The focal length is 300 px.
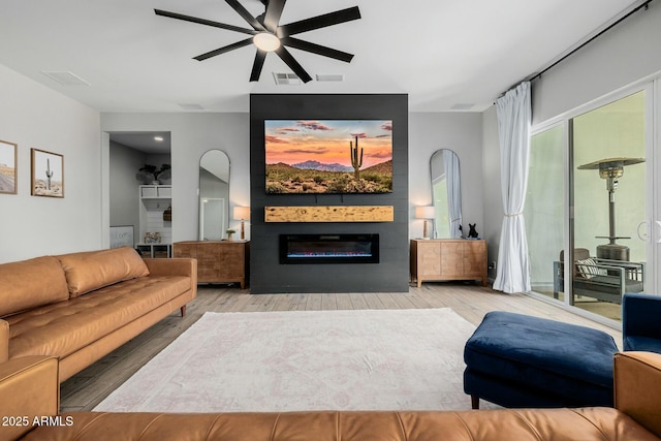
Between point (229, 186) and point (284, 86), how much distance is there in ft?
6.51

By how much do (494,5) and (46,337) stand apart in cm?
393

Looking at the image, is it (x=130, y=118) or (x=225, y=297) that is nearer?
(x=225, y=297)

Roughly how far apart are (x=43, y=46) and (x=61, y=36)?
39 cm

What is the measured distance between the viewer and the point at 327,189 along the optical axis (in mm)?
4340

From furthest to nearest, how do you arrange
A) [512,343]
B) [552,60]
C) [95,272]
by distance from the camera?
[552,60], [95,272], [512,343]

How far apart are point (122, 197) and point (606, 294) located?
8371 millimetres

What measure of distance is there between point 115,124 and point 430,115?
542 centimetres

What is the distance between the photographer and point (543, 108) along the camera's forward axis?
12.4ft

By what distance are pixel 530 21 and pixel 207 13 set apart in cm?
294

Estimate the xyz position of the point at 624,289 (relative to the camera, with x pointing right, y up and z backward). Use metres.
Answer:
(2.79, -0.66, -2.85)

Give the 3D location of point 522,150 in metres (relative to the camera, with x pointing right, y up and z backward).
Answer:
(2.58, 0.94, -4.03)

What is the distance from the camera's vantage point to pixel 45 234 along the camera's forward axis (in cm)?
417

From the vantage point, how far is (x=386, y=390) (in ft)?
5.85

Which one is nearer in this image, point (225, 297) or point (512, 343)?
point (512, 343)

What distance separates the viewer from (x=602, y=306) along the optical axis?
10.2ft

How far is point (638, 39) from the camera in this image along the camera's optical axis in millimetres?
2562

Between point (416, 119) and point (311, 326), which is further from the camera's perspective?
point (416, 119)

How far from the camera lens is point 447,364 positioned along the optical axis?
2113 mm

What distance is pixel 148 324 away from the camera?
248 centimetres

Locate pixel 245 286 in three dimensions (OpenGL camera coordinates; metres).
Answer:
(-1.34, -1.04, -4.71)

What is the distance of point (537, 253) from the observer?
4.13 metres

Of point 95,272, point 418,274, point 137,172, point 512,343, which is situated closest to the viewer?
point 512,343
